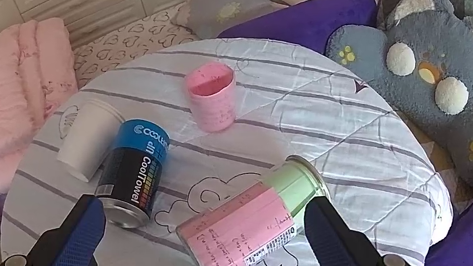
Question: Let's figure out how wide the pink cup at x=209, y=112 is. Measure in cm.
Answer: 5.6

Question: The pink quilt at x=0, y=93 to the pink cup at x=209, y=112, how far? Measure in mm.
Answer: 926

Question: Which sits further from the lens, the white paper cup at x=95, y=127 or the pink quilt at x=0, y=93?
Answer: pink quilt

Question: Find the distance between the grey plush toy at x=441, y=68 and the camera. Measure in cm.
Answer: 60.8

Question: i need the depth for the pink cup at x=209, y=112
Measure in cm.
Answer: 37.9

